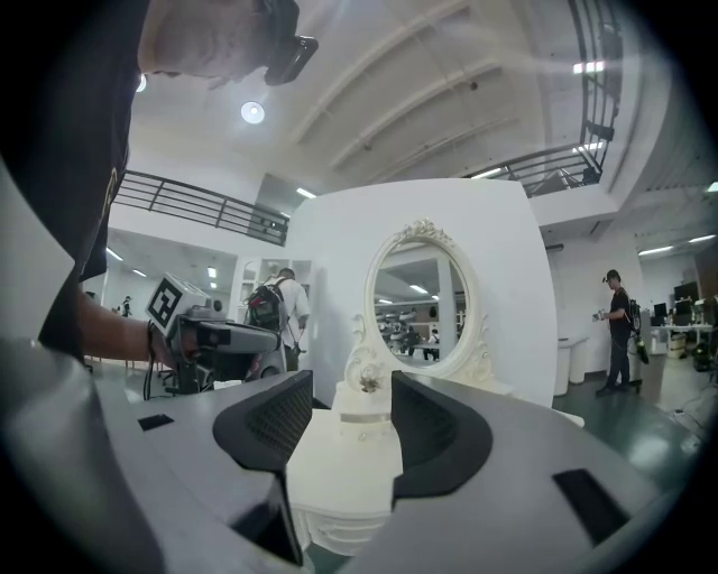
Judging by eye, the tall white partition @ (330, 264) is 2.05 m from the camera.
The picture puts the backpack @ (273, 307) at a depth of 1.24 m.
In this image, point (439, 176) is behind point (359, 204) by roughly 2.41 m.
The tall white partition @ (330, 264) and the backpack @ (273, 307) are 0.98 m apart.
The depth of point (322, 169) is 4.29 m.
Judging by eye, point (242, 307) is 1.88 m from the camera.
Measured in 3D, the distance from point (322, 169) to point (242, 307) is 4.37 m.
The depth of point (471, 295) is 0.71 m.
